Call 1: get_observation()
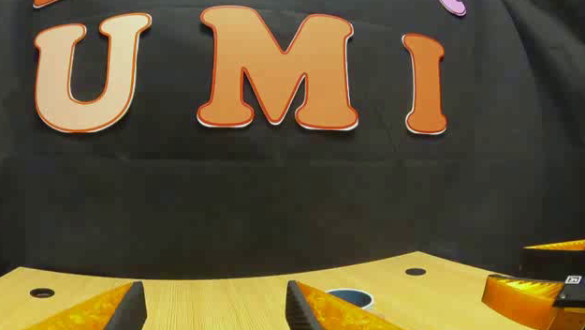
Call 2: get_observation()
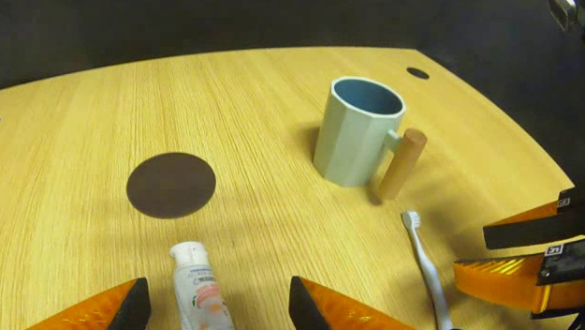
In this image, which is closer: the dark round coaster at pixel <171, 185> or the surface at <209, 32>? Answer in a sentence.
The dark round coaster at pixel <171, 185> is in front.
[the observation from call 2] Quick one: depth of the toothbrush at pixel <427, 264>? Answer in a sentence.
The camera is 237 mm from the toothbrush at pixel <427, 264>.
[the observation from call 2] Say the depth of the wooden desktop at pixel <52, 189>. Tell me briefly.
About 230 mm.
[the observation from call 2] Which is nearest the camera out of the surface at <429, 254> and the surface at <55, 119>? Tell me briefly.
The surface at <429, 254>, by the look of it.
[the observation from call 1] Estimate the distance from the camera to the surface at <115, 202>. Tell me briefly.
Roughly 623 mm.
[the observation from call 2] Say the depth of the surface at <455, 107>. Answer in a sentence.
Its depth is about 487 mm.
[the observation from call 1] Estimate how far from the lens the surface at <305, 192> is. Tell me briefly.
754 mm from the camera.
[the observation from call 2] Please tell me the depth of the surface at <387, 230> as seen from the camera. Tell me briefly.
Approximately 267 mm.
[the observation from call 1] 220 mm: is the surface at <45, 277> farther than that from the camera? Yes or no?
yes
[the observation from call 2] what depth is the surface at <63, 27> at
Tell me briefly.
Depth: 365 mm.
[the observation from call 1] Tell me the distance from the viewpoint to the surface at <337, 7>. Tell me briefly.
Roughly 750 mm.
